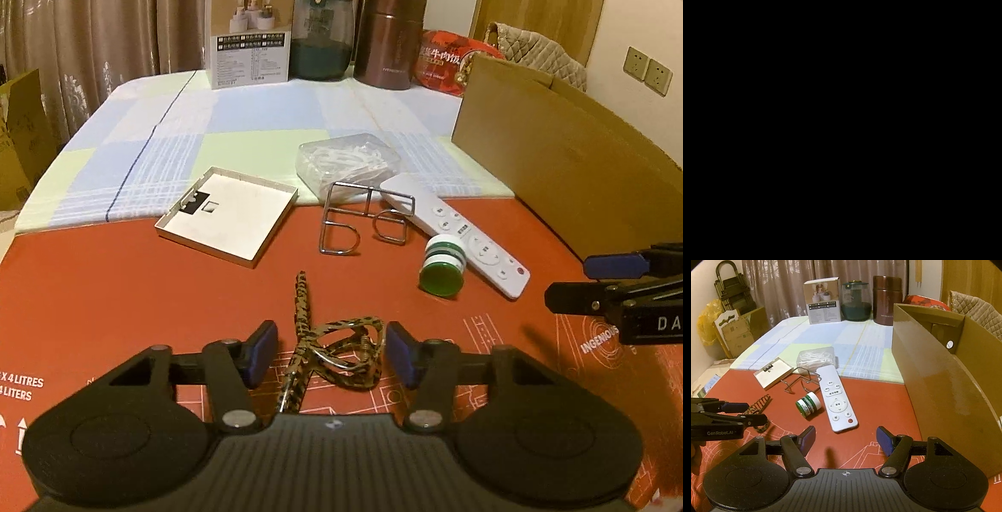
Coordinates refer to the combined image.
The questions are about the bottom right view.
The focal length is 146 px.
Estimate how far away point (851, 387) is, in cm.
27.4
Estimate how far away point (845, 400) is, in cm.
23.6
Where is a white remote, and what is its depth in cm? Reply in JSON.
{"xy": [837, 401], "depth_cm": 23.5}
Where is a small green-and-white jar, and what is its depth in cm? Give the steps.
Location: (809, 405)
Edge pixels: (803, 396), (814, 413)
Size in the image = √((814 - 803)² + (413 - 396)²) = 20 px
Real size ≈ 3.0 cm
Distance = focal length · real size / size in the image = 146 · 3.0 / 20 = 21.9 cm
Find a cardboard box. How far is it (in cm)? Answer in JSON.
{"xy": [944, 376], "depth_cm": 12.2}
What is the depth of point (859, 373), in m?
0.298
